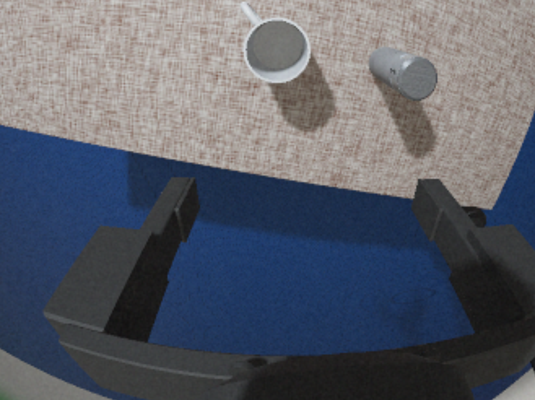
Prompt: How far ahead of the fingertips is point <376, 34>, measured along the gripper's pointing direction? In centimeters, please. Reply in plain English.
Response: The forward distance from the fingertips along the approach axis to point <376, 34> is 36.3 cm.

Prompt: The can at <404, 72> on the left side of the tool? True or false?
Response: False.

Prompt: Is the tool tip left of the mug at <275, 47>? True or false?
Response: False.

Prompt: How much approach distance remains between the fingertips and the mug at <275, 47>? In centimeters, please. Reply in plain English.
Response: Looking down the gripper's axis, the fingertips are behind the mug at <275, 47> by 35.6 cm.

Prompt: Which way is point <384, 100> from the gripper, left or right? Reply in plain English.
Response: Measured against the claw, point <384, 100> lies right.

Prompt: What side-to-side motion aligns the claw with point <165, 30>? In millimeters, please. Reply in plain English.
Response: Relative to the jaws, the side-to-side position of point <165, 30> is 194 mm left.

